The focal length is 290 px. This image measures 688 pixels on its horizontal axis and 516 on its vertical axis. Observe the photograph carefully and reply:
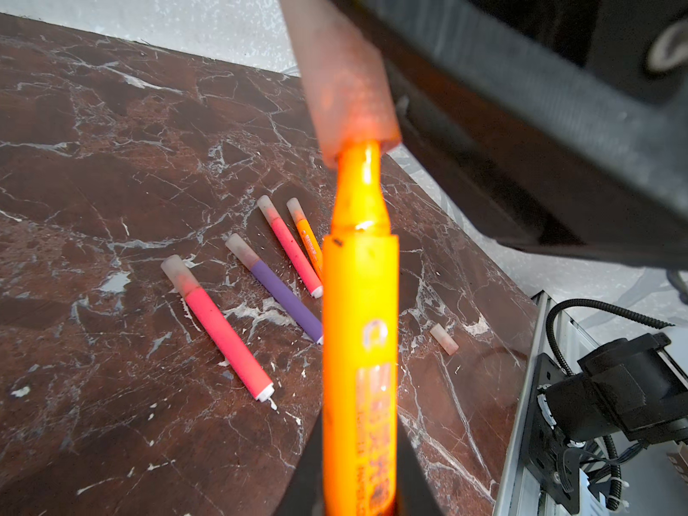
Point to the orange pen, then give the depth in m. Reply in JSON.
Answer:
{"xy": [360, 313], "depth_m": 0.052}

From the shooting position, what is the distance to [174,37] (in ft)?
1.657

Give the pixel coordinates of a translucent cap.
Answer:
(347, 89)

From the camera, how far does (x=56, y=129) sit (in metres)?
0.288

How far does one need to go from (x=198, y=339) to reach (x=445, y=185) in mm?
223

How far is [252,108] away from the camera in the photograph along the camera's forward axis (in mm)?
489

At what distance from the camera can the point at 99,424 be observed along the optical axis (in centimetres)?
17.8

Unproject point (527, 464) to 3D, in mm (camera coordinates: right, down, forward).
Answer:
(196, 206, 298)

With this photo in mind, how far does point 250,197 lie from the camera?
35.5cm

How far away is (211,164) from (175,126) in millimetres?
68

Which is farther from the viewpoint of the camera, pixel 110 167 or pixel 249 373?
pixel 110 167

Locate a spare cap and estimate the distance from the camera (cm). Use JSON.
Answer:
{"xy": [443, 339], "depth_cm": 35.8}

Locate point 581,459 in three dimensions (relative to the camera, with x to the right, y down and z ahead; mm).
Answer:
(288, 228, 336)

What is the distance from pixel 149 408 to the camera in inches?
7.58

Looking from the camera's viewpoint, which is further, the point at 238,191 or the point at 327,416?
the point at 238,191

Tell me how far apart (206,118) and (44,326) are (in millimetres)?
308

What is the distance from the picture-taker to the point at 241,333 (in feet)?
0.818

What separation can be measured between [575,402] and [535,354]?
0.127m

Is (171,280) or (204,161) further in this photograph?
(204,161)

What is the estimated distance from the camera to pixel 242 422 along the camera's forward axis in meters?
0.210
